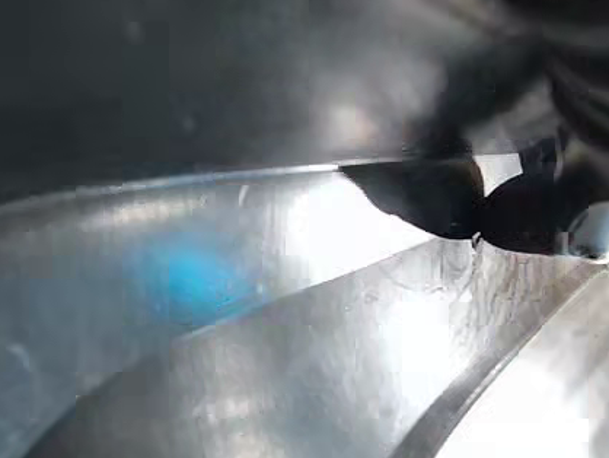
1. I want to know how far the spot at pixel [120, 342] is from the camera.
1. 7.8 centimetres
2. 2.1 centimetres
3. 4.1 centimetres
1. 7.8 centimetres
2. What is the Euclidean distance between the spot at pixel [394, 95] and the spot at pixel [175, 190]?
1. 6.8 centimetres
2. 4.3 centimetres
2. 4.3 centimetres
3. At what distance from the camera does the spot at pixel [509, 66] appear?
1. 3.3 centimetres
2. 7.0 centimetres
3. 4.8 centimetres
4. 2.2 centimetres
2. 7.0 centimetres
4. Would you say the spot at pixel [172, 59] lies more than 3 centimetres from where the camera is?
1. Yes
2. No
1. Yes
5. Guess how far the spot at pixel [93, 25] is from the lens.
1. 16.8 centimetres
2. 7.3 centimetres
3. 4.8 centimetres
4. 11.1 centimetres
3. 4.8 centimetres
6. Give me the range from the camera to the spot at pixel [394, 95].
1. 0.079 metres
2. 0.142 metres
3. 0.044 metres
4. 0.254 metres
1. 0.079 metres
